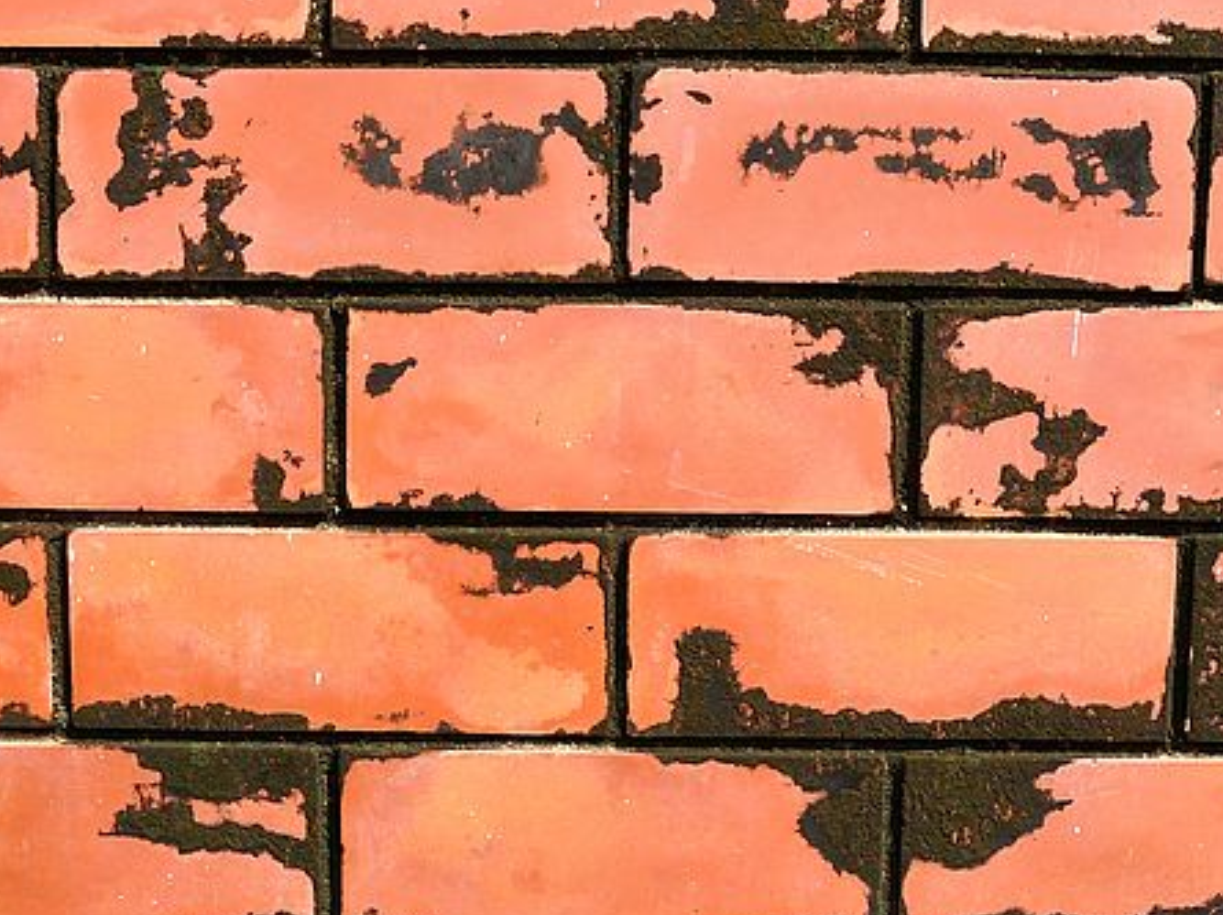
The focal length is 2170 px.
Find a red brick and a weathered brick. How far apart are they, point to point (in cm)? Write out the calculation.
Red brick: at (1196, 416), depth: about 84.7 cm
Weathered brick: at (897, 636), depth: about 86.3 cm
Offset across the image: about 14.2 cm
Depth offset = 86.3 - 84.7 = 1.6 cm
Total distance = sqrt(offset across the image^2 + depth offset^2) = sqrt(14.2^2 + 1.6^2) = 14.3 cm
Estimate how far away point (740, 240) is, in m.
0.840
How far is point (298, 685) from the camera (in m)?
0.875
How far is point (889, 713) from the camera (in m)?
0.868
